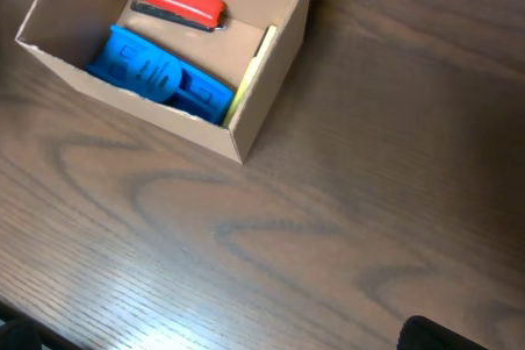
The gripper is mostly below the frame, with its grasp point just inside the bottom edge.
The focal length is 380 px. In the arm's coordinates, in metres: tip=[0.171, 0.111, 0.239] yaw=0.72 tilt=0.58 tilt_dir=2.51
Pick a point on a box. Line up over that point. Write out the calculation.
Box: at (63, 35)
Going straight down, the gripper lands at: (257, 285)
Offset right in the image ≈ -0.168 m
Offset up in the image ≈ 0.221 m
Image right, in the arm's axes = (cos(yaw), sin(yaw)) = (cos(0.72), sin(0.72)) = (0.752, 0.659)
Image up, in the arm's axes = (-sin(yaw), cos(yaw)) = (-0.659, 0.752)
Move = offset right × image right + offset up × image up = -0.168 × (0.752, 0.659) + 0.221 × (-0.659, 0.752) = (-0.272, 0.055) m
Target = tip + move = (0.171, 0.111) + (-0.272, 0.055) = (-0.101, 0.166) m
Length of the move = √((-0.272)² + 0.055²) = 0.278 m
Lined up before the move (within 0.02 m)? 0.278 ≥ 0.02, so no
